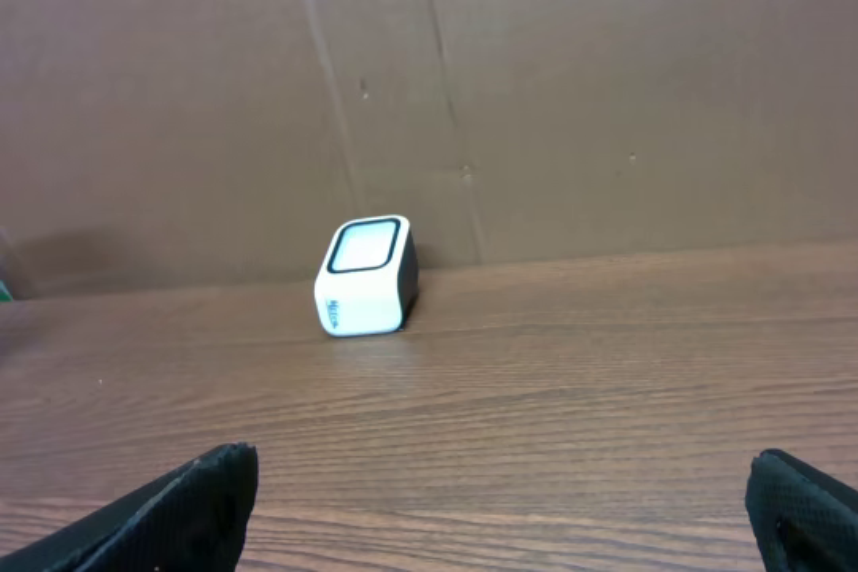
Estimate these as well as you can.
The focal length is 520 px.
how far do the fingers have to go forward to get to the white barcode scanner
[m]

0.389 m

Where does the white barcode scanner sit laterally compared with the fingertips? [m]

0.139 m to the left

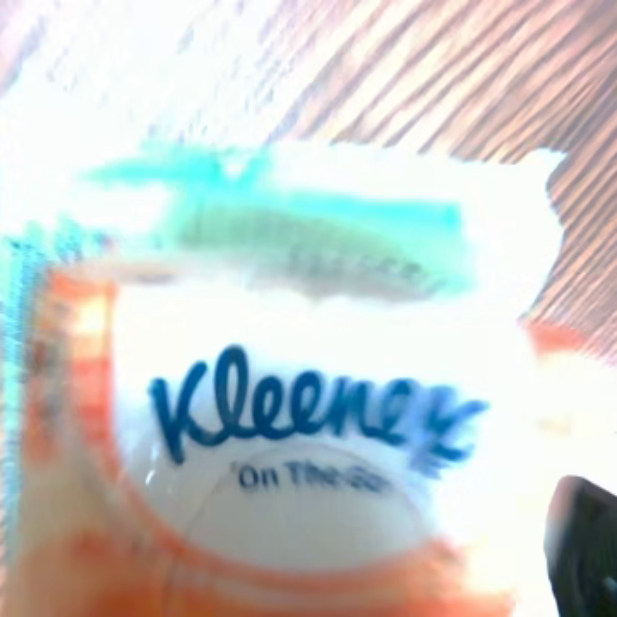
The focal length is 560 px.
how far do the fingers have to go forward to get to the packet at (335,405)
[m]

0.083 m

Where does the packet sit laterally compared with the fingertips? [m]

0.031 m to the right

